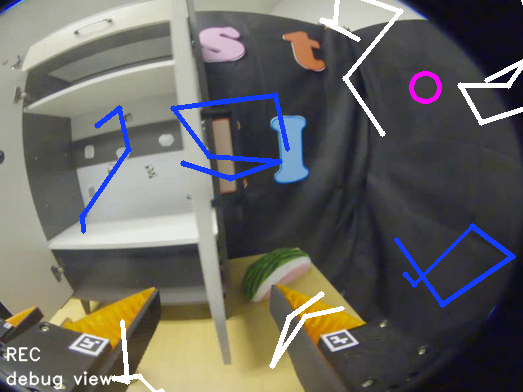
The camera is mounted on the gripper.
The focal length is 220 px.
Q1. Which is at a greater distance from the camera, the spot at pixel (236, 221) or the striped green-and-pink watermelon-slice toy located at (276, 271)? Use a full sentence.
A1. Between the spot at pixel (236, 221) and the striped green-and-pink watermelon-slice toy located at (276, 271), the object deeper in the scene is the spot at pixel (236, 221).

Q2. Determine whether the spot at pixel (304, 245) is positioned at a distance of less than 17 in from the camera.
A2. no

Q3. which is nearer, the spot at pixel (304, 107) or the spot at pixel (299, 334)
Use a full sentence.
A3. Of the spot at pixel (299, 334) and the spot at pixel (304, 107), the one nearer the lens is the spot at pixel (299, 334).

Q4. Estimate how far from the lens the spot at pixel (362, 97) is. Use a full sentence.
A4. In this image, the depth of the spot at pixel (362, 97) is roughly 31.0 in.

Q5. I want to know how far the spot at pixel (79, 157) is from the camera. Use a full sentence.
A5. The camera is separated from the spot at pixel (79, 157) by 20.5 in.

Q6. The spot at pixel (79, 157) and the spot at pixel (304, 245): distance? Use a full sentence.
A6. The distance from the spot at pixel (79, 157) to the spot at pixel (304, 245) is 39.5 in.

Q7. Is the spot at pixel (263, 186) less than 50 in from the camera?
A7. yes

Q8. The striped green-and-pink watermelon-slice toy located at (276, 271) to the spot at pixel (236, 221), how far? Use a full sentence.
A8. The direct distance between the striped green-and-pink watermelon-slice toy located at (276, 271) and the spot at pixel (236, 221) works out to 11.7 in.

